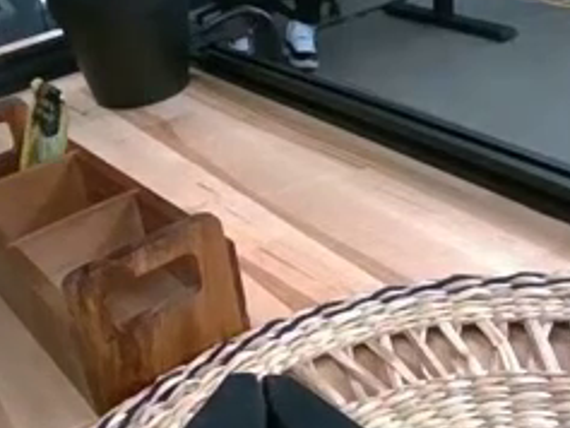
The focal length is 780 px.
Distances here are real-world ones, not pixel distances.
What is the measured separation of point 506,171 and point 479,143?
35 millimetres

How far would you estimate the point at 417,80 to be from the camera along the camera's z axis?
9.503 feet

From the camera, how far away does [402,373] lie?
30.8cm

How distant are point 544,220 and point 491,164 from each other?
0.05 meters

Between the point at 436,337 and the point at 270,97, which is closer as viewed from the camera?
the point at 436,337

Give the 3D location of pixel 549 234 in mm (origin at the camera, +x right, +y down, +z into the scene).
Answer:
(125, 11, 387)

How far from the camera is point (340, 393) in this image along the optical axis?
0.996ft

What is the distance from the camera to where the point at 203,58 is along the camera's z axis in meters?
0.69

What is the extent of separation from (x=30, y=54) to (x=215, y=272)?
517 mm

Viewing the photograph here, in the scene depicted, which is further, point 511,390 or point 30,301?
point 30,301

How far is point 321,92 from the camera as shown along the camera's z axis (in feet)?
1.84

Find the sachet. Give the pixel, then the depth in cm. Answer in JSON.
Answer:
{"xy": [44, 121], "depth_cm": 46.4}

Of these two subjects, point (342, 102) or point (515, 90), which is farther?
point (515, 90)

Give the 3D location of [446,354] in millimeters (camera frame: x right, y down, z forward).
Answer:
(63, 56, 315)

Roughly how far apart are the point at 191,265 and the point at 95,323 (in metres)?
0.05

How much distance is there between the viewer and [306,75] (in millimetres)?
596

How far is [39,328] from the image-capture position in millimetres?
354

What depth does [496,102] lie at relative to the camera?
103.62 inches
